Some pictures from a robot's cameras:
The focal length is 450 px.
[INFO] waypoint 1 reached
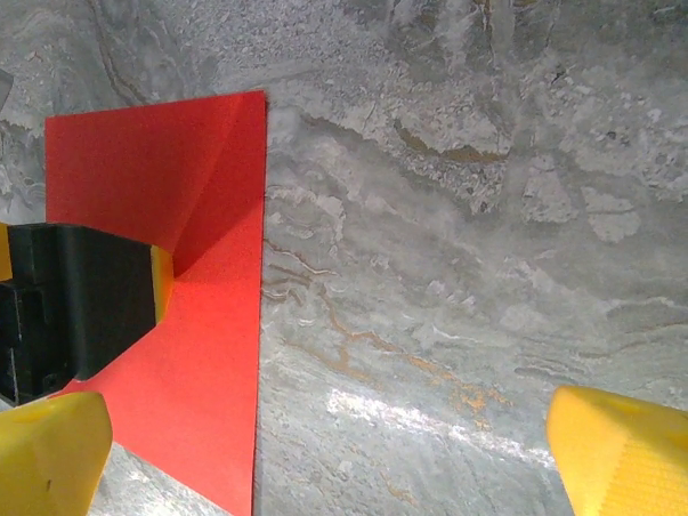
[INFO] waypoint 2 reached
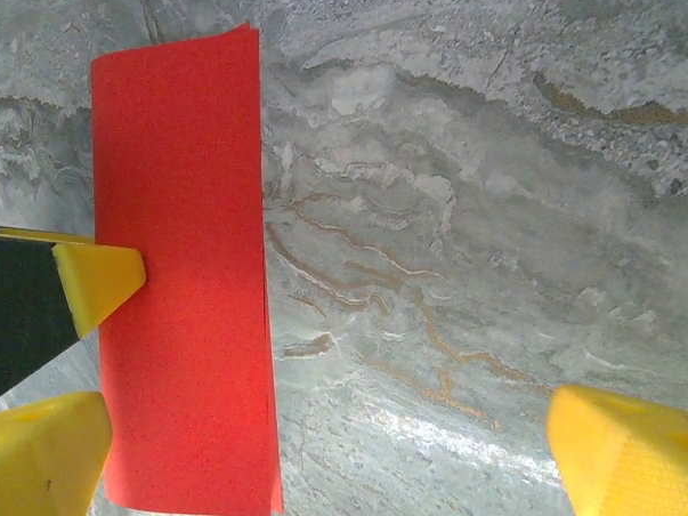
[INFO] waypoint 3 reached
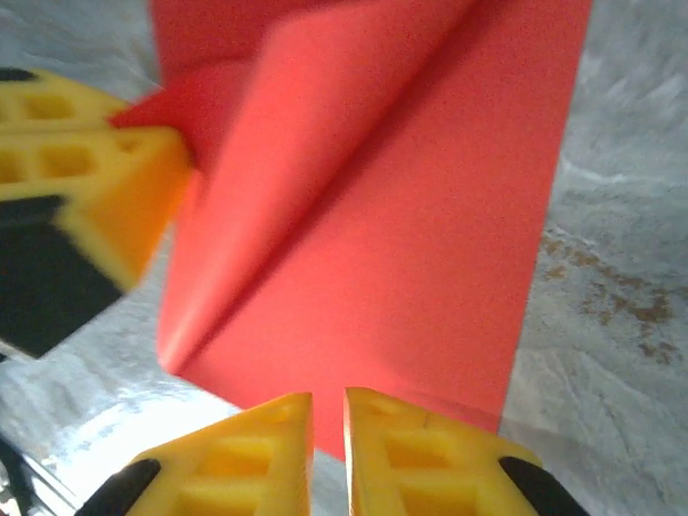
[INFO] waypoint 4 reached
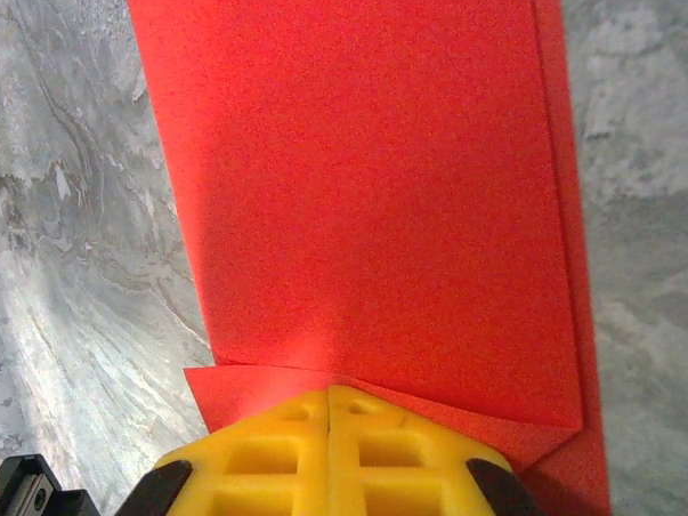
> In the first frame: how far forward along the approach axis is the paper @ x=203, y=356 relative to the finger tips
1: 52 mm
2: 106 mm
2
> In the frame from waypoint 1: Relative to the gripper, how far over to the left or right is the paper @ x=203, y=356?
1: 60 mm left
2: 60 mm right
1
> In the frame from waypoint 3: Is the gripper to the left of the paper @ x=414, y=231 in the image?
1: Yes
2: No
1
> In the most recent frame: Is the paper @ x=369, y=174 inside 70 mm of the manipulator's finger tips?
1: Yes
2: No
1
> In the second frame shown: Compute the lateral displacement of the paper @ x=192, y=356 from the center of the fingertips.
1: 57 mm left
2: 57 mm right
1
